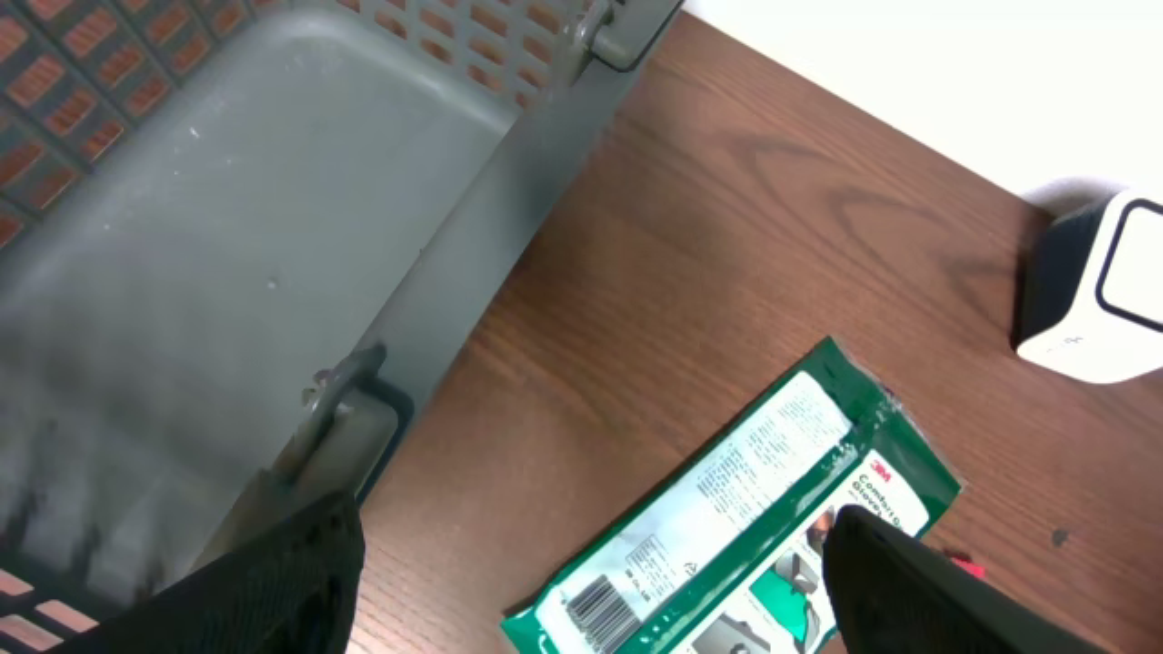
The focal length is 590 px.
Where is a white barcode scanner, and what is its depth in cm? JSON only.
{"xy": [1093, 302], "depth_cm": 41.0}
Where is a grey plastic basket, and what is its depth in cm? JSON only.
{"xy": [288, 164], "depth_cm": 38.2}
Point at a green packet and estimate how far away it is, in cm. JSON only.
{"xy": [696, 580], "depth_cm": 35.7}
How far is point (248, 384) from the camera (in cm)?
34.5
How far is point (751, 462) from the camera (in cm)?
39.1
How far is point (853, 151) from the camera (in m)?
0.494
